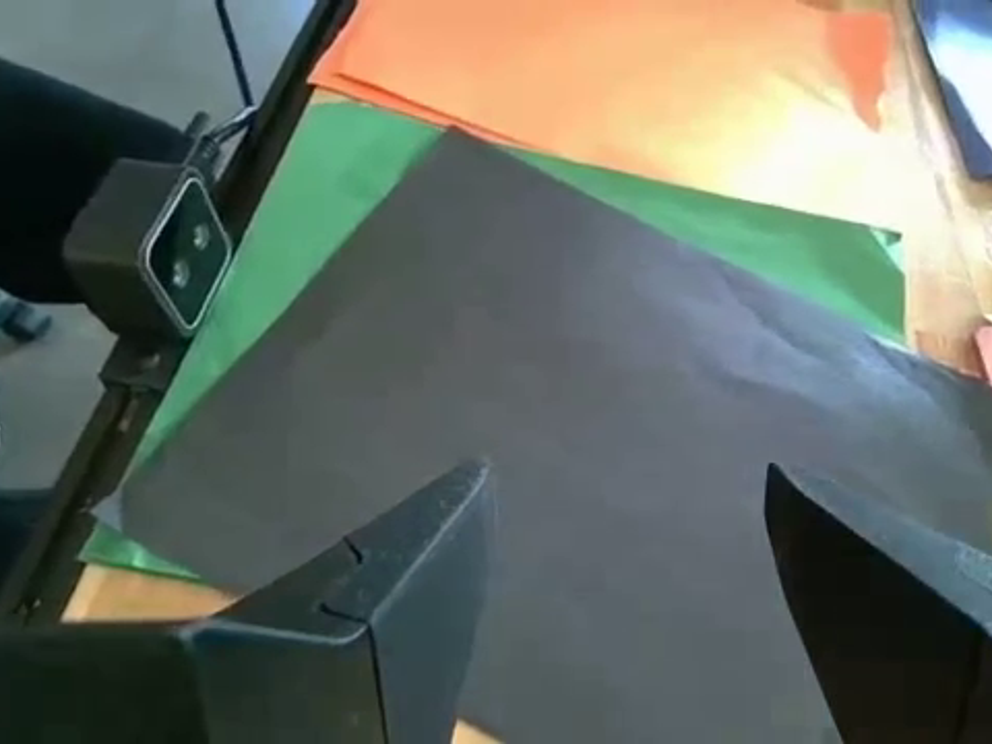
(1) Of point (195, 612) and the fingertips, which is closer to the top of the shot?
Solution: The fingertips are nearer the top of the shot than point (195, 612).
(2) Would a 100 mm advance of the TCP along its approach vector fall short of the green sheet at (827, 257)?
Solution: yes
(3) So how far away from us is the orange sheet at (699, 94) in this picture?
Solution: Maybe 398 mm.
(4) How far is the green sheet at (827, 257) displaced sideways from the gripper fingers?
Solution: Around 122 mm to the right.
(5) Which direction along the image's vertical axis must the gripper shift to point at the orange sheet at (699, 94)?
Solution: Direction: up.
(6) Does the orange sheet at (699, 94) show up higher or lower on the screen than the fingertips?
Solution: In the camera image, the orange sheet at (699, 94) appears higher than the fingertips.
